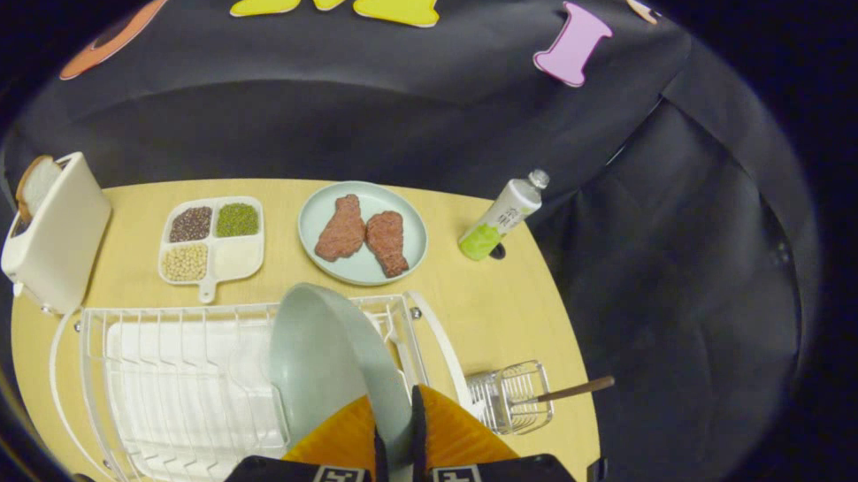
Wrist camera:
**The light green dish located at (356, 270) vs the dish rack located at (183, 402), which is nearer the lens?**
dish rack

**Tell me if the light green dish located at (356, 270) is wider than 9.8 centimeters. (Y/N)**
Y.

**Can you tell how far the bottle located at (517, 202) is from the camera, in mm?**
373

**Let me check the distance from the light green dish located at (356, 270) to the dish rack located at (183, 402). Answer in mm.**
325

